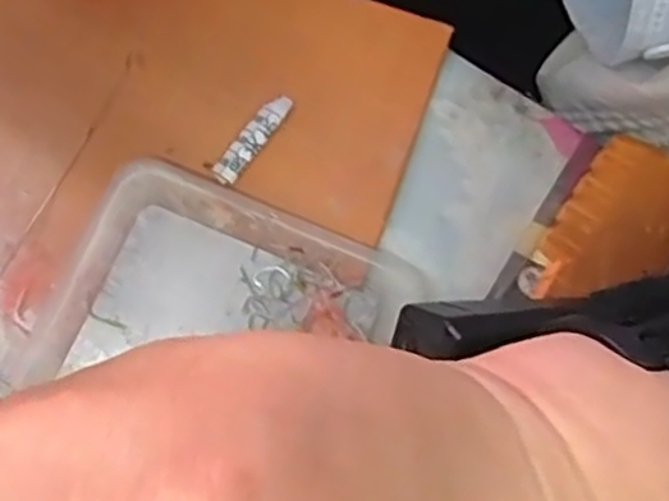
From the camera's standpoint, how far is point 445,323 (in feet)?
0.70

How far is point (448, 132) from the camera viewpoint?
11.04 inches

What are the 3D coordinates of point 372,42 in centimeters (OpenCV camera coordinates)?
(1.3, -7.2, 28.2)

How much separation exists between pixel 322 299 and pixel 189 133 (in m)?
0.07

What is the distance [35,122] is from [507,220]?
16.2 cm

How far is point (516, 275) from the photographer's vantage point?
0.888 feet

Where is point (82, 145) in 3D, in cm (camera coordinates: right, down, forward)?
(-8.5, -3.6, 27.4)

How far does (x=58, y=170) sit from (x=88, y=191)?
12 mm

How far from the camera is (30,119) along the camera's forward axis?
0.27 meters

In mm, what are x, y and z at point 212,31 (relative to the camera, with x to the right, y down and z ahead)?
(-43, -77, 286)

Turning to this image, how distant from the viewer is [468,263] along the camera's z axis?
0.27m

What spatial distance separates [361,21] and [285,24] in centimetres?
2.6

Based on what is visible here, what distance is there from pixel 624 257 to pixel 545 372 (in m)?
0.11

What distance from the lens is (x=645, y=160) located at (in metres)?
0.27

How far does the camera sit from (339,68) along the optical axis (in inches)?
11.03

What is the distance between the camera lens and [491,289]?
271mm

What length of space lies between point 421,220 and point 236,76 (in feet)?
0.27

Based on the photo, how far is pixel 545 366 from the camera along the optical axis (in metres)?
0.17
